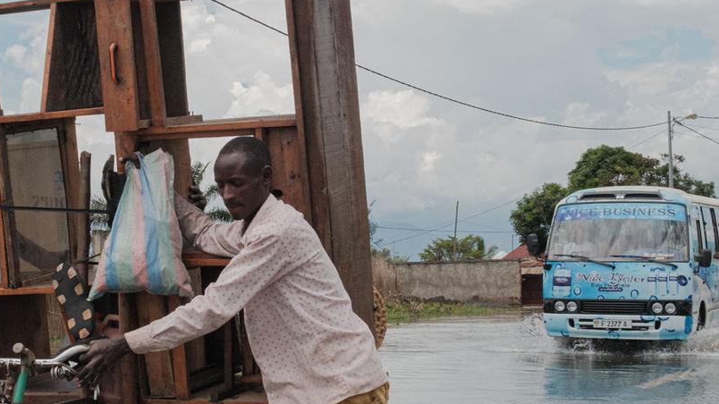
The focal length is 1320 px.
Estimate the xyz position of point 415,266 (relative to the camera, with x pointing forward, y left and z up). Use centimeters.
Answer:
(3884, -160, -189)

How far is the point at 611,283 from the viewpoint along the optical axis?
19.8 m

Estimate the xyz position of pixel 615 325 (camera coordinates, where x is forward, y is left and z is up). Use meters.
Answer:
(19.86, -3.74, -1.82)

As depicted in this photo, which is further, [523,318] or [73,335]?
[523,318]

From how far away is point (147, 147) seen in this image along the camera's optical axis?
18.3ft

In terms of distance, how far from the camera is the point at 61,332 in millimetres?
14830

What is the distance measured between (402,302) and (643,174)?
1982 centimetres

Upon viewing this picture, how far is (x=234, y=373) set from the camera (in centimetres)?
605

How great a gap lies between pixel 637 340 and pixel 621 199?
2.15 m

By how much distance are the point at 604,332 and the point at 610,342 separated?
5.73 feet

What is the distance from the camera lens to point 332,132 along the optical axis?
17.9 feet

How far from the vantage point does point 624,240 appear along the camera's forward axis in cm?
2022

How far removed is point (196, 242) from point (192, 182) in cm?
45

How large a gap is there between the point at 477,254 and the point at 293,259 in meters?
44.5

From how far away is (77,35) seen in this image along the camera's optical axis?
5.74 meters

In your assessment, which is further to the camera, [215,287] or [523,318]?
[523,318]

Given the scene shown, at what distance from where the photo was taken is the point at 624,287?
64.9 feet

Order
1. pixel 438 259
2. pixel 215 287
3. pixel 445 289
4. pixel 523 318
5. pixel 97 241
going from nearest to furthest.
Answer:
pixel 215 287
pixel 97 241
pixel 523 318
pixel 445 289
pixel 438 259

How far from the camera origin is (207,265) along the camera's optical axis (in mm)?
5635

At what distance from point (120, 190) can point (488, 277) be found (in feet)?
110

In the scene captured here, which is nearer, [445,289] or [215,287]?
[215,287]

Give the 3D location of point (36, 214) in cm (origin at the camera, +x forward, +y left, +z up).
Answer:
(595, 148, -6)

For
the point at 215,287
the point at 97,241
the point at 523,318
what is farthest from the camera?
the point at 523,318
